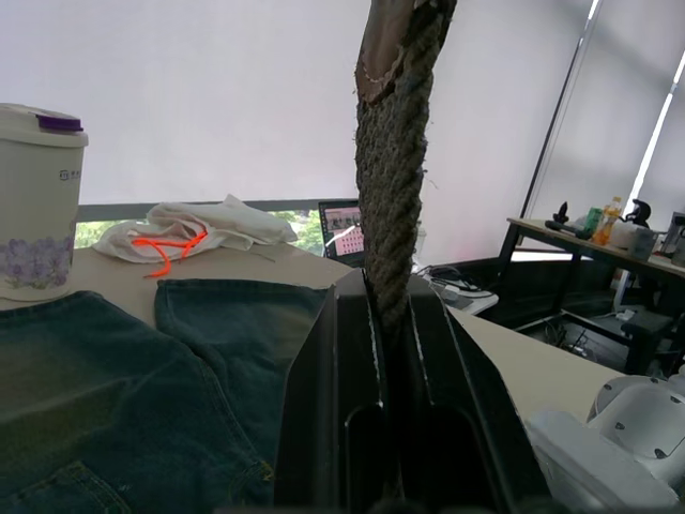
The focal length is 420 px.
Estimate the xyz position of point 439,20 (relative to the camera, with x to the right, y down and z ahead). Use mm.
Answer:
(14, -35, 62)

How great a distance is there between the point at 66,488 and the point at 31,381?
0.362 feet

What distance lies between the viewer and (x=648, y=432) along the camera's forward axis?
0.208m

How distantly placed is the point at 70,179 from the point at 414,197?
0.454m

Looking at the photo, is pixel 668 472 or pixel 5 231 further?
pixel 5 231

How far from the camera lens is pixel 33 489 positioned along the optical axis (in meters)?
0.229

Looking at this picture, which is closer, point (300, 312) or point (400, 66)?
point (400, 66)

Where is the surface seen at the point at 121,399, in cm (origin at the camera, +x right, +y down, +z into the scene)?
(-16.1, 10.2, 30.3)

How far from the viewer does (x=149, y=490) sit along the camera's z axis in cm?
24.4

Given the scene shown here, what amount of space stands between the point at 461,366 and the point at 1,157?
18.09 inches

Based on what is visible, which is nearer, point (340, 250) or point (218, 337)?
point (218, 337)

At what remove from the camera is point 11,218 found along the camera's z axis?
388 millimetres

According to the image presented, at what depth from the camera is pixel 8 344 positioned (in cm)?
34.2

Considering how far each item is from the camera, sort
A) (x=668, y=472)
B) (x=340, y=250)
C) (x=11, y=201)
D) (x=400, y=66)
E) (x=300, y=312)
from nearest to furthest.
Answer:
(x=400, y=66) → (x=668, y=472) → (x=11, y=201) → (x=300, y=312) → (x=340, y=250)

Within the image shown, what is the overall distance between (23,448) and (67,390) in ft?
0.187

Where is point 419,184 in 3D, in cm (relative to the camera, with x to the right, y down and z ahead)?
(1.2, -1.2, 6.6)

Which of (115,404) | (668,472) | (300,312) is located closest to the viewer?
(668,472)

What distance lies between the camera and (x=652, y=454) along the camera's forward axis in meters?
0.203

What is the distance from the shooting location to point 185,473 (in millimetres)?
259

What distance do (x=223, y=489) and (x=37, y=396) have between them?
0.506 feet

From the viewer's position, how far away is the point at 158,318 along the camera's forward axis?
0.428m

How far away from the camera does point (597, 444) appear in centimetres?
16.1

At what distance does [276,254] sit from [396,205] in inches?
26.71
